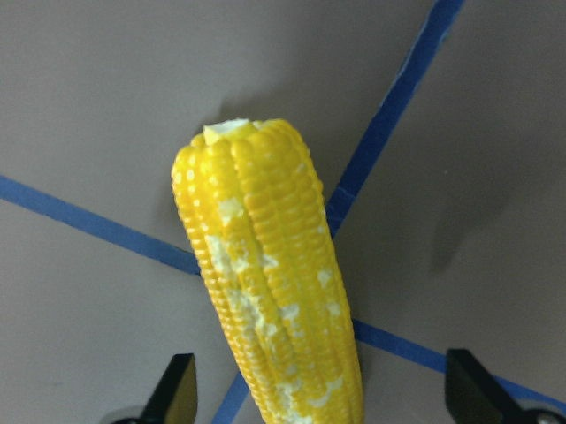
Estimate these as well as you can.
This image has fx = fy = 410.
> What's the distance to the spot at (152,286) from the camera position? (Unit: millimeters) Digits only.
188
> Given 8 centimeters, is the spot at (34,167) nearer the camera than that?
No
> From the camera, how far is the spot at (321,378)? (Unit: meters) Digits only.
0.151
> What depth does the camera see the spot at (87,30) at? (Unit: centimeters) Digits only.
15.2
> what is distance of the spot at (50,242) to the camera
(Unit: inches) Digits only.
7.1
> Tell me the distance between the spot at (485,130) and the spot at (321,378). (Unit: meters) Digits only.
0.118
